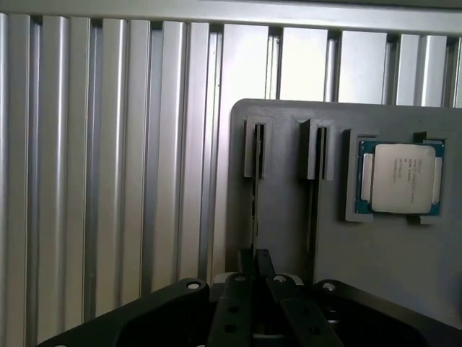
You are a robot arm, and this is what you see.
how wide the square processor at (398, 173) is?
Around 2.0 in.
